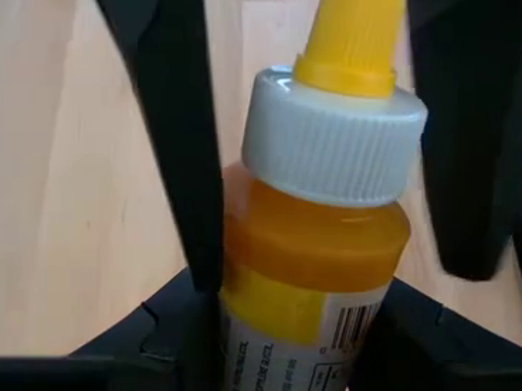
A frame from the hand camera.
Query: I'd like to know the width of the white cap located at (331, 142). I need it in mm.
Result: 15 millimetres
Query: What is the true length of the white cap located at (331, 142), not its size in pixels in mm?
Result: 25 millimetres
